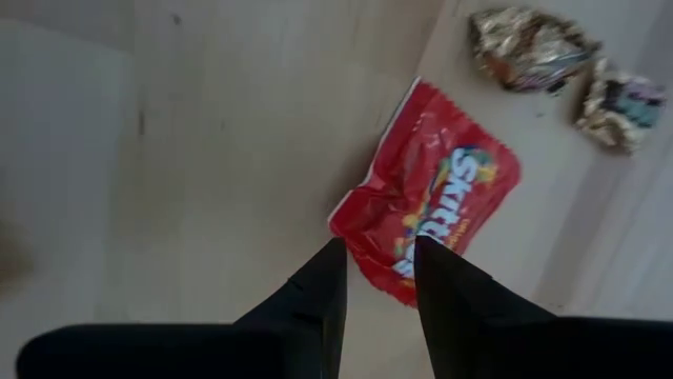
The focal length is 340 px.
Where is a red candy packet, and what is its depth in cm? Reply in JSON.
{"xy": [445, 172], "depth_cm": 13.3}
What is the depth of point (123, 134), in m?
0.105
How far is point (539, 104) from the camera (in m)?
0.151
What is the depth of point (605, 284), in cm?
20.3
